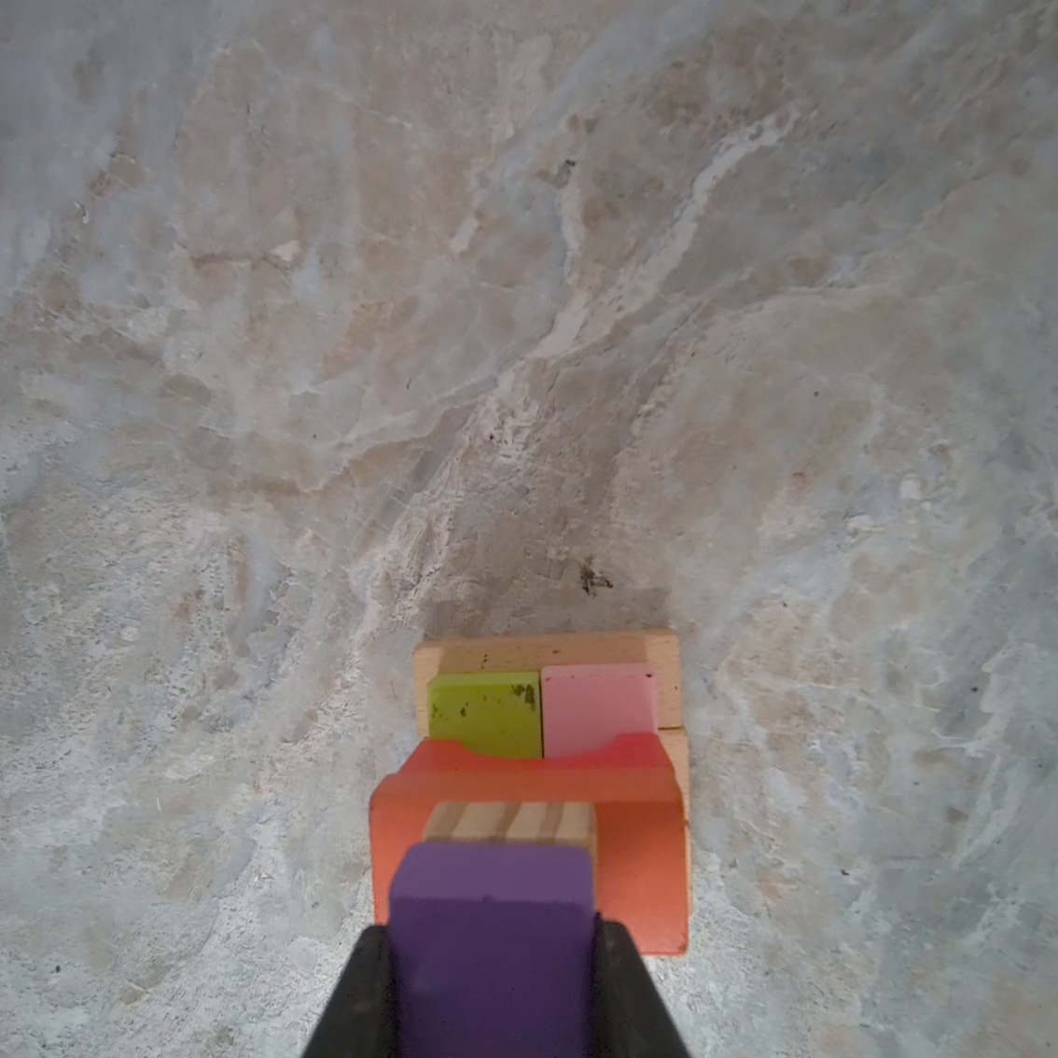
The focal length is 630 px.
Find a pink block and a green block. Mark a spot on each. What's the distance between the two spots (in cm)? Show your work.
Pink block: pixel (595, 697), depth ≈ 15.9 cm
Green block: pixel (483, 705), depth ≈ 16.2 cm
Gap across the image ≈ 2.9 cm
Depth gap = 16.2 - 15.9 = 0.3 cm
Total distance = √(gap across the image² + depth gap²) = √(2.9² + 0.3²) = 2.9 cm
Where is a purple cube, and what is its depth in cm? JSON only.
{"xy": [489, 923], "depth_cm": 8.7}
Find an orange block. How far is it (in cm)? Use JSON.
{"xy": [619, 775], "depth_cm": 12.6}
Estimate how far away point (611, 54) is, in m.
0.178
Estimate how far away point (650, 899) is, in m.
0.114
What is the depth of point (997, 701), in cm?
17.9
